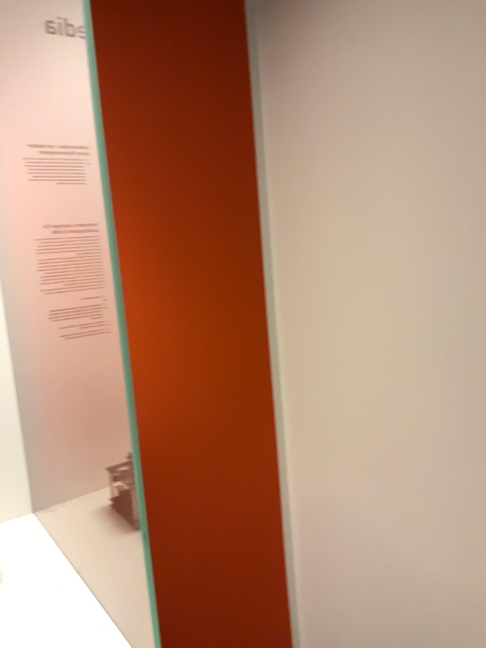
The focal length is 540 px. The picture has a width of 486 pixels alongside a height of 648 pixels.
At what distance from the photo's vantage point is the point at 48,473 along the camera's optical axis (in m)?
1.15

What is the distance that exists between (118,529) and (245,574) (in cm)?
59

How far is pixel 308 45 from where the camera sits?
4.03ft

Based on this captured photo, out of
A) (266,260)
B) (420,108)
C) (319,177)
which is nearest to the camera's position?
(420,108)

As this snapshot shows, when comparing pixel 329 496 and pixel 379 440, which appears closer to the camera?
pixel 379 440

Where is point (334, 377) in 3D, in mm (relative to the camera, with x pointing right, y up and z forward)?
(226, -148, 1316)

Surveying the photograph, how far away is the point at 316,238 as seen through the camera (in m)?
1.30

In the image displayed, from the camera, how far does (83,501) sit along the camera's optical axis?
1191 mm

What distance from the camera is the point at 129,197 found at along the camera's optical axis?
1.24 metres

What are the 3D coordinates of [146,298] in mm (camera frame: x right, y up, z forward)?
(-221, 42, 1246)

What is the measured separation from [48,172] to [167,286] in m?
0.36

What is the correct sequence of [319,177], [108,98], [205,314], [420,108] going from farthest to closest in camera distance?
[205,314], [319,177], [108,98], [420,108]

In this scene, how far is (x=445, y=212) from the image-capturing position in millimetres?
1013

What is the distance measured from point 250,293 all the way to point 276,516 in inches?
25.3

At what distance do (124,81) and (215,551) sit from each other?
3.87 ft

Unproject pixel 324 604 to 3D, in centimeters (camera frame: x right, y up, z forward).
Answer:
(22, -79, 147)

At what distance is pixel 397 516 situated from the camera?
47.8 inches

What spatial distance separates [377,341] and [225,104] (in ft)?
2.29

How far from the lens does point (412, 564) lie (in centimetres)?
120

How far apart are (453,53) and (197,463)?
1058mm

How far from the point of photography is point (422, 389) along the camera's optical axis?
3.64 ft

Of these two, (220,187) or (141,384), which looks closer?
(141,384)

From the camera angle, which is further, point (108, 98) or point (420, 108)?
point (108, 98)
